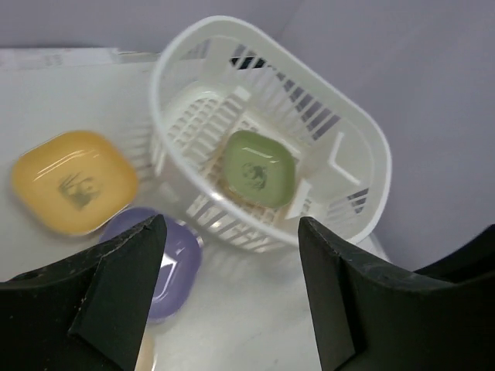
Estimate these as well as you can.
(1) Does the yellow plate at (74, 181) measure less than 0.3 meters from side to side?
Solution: Yep
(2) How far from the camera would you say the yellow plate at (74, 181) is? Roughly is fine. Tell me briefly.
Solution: Approximately 0.45 meters.
